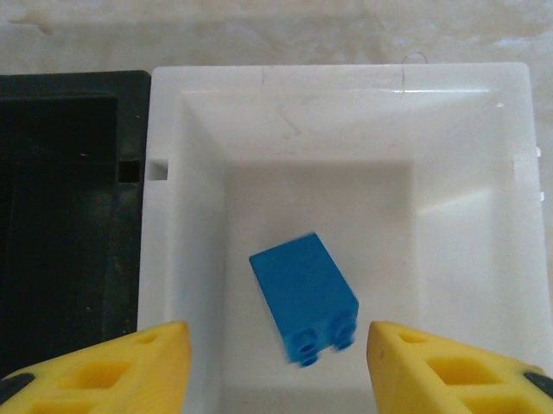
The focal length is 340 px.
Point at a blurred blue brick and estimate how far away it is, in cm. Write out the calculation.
Position in the image: (304, 298)
Opposite edges: (288, 242), (329, 346)
Size in pixels = sqrt((329 - 288)^2 + (346 - 242)^2) = 112 px
Physical size ≈ 4.6 cm
Distance = focal length * physical size / size in pixels = 340 * 4.6 / 112 = 14.0 cm
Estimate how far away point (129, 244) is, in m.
0.104
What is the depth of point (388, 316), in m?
0.170
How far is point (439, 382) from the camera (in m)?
0.061
